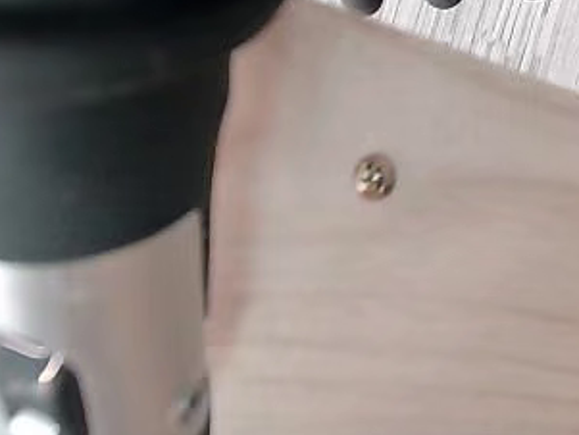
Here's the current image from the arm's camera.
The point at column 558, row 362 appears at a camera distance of 139 mm.
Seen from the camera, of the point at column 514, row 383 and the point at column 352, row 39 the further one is the point at column 514, row 383.
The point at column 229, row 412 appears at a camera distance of 127 mm.
